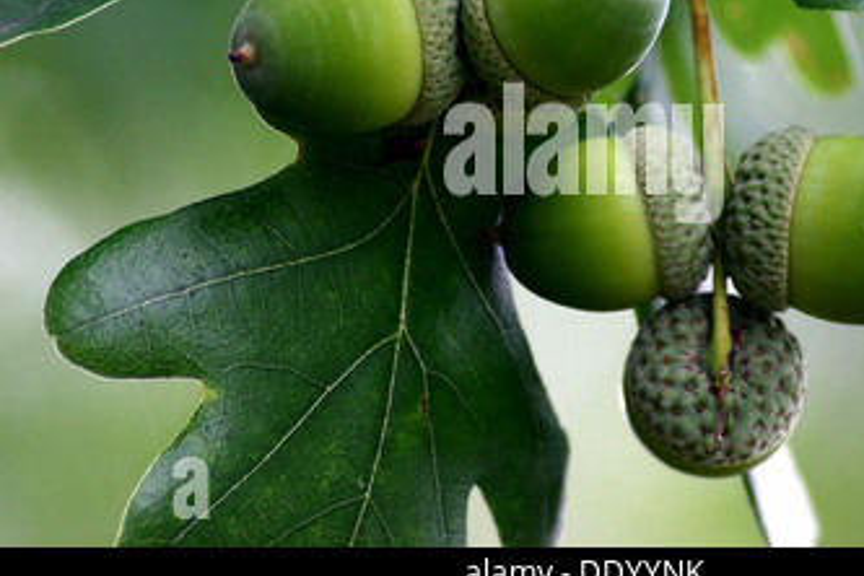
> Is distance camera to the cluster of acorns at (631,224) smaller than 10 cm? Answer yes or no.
no
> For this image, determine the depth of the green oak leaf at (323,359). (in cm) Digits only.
21.7
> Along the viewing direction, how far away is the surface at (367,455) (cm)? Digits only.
21.8
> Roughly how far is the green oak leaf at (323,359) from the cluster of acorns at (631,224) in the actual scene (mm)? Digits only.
35
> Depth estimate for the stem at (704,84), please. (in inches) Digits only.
8.7
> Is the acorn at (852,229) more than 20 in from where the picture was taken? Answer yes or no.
no
